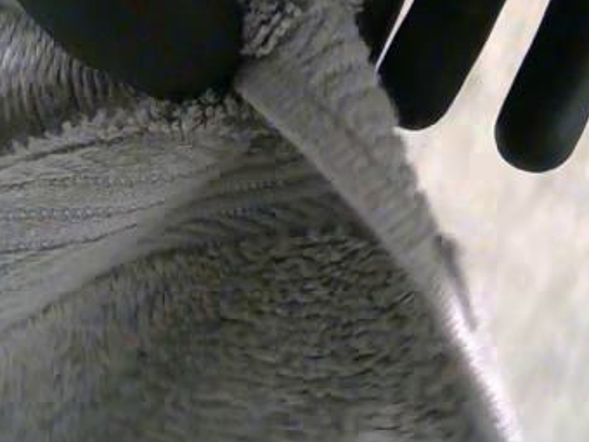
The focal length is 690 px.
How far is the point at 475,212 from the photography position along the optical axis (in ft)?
2.02

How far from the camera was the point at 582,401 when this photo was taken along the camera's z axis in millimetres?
594

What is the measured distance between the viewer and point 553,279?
1.959 feet

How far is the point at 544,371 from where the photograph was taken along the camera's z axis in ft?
1.98

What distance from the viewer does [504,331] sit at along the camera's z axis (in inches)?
24.04

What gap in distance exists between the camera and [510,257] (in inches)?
23.93

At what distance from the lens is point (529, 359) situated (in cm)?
60.6
